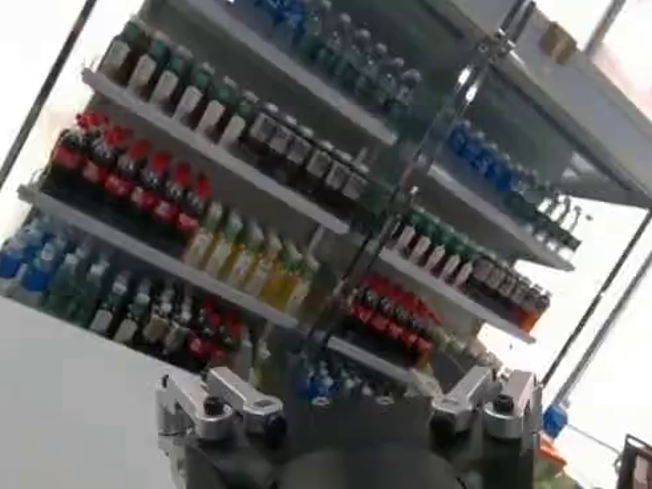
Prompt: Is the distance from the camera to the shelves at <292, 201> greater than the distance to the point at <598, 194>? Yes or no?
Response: no

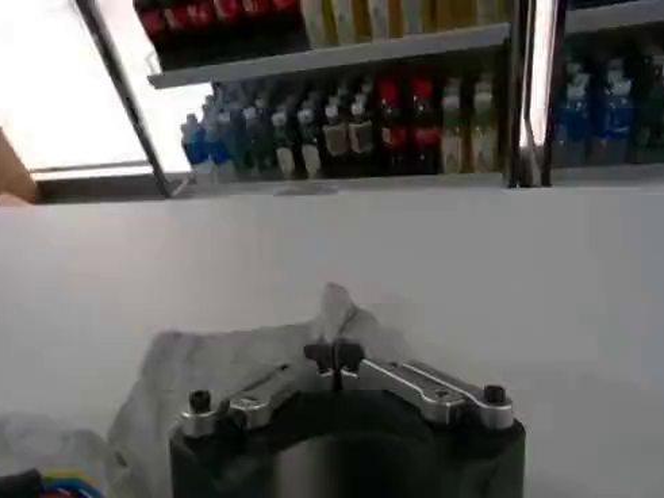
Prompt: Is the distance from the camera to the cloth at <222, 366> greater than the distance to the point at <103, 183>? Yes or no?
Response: no

